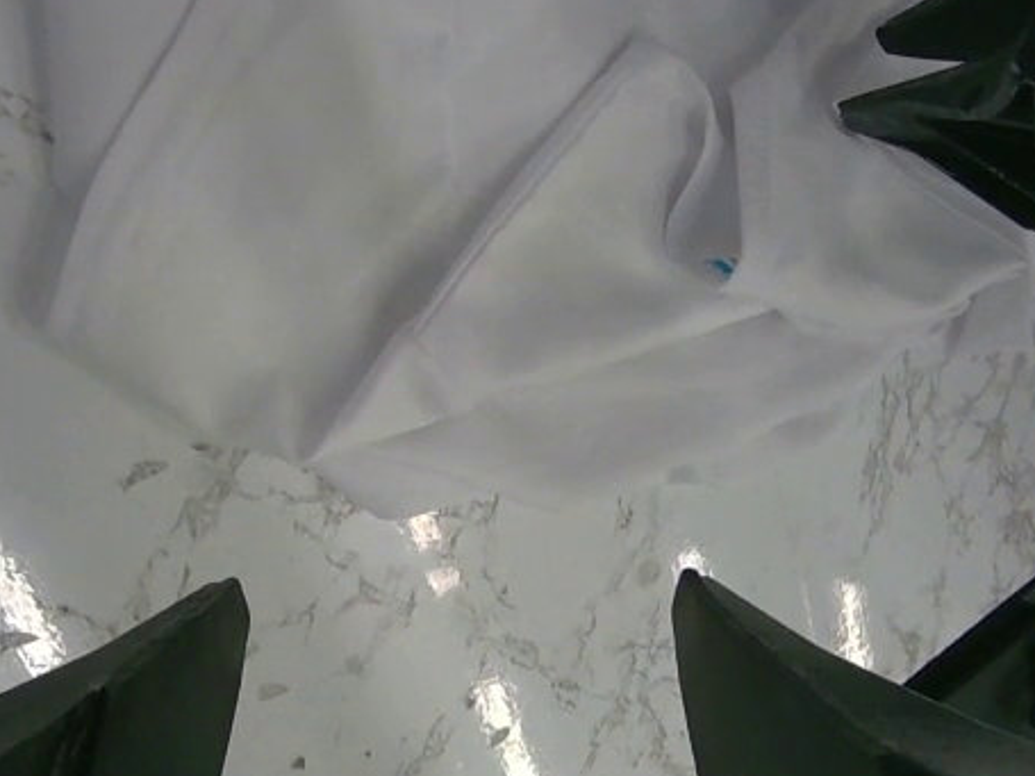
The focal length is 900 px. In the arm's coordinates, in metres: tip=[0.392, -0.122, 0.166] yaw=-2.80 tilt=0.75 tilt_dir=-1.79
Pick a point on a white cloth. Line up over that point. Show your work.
White cloth: pixel (433, 192)
Going straight down, the gripper lands at: (244, 435)
Offset right in the image ≈ 0.067 m
Offset up in the image ≈ 0.074 m
Image right, in the arm's axes = (cos(yaw), sin(yaw)) = (cos(-2.80), sin(-2.80)) = (-0.942, -0.335)
Image up, in the arm's axes = (-sin(yaw), cos(yaw)) = (0.335, -0.942)
Move = offset right × image right + offset up × image up = 0.067 × (-0.942, -0.335) + 0.074 × (0.335, -0.942) = (-0.038, -0.092) m
New position = tip + move = (0.392, -0.122) + (-0.038, -0.092) = (0.354, -0.214) m
Length of the move = √((-0.038)² + (-0.092)²) = 0.100 m
Already lined up (within 0.02 m)? 0.100 ≥ 0.02, so no
